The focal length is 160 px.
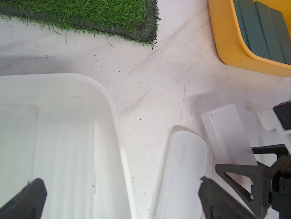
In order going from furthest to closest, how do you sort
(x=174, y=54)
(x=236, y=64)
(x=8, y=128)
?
1. (x=236, y=64)
2. (x=174, y=54)
3. (x=8, y=128)

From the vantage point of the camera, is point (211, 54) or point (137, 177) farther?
point (211, 54)

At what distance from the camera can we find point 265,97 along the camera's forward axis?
476 millimetres

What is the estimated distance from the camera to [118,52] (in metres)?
0.291

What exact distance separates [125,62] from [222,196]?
25.4 cm

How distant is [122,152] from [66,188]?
3.47 inches

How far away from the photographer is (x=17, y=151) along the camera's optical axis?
17.5 centimetres

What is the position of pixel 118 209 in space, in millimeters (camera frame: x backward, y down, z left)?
(-207, 120, 36)

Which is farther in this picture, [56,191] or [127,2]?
[127,2]

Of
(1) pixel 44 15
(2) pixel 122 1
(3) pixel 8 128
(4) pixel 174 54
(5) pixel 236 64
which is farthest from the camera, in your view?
(5) pixel 236 64

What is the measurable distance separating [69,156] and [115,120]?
3.16 inches

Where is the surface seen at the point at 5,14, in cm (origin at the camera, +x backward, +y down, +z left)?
(-20.9, -13.8, 21.8)

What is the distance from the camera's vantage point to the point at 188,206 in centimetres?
29.9

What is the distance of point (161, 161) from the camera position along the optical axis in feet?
0.966

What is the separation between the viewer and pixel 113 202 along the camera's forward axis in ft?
0.715

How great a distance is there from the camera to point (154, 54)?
0.329 m

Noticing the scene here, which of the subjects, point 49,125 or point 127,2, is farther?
point 127,2

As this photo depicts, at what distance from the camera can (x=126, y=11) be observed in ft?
0.953

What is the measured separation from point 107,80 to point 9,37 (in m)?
0.163

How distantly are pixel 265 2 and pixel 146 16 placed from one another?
42.2 cm

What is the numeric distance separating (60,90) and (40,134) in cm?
5.9

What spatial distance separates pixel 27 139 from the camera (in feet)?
0.595

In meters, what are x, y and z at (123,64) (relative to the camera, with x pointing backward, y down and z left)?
(-0.291, -0.079, 0.044)
